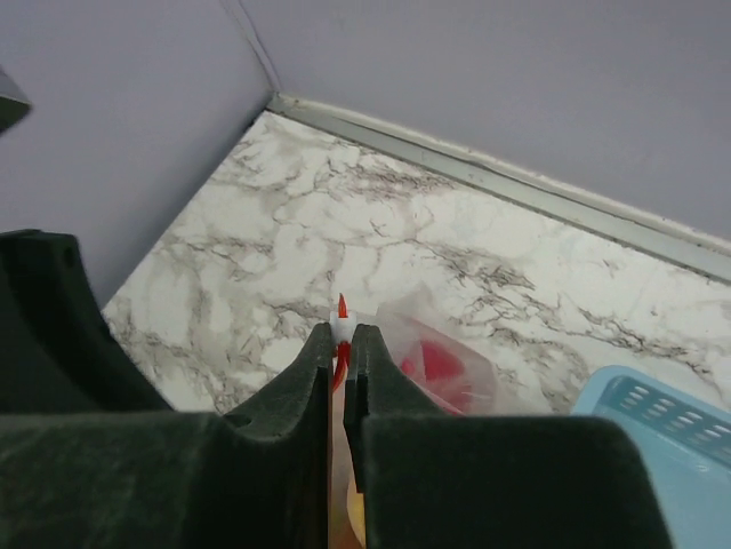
Distance from camera to the point at [585, 321]: does it exceed 80 cm? (Y/N) Answer: N
What's farther from the viewpoint: the point at [101, 229] or the point at [708, 251]? Answer: The point at [101, 229]
How far would I have to move to get from the point at [189, 55] to the point at [101, 229] in a straight line? Answer: 23.9 cm
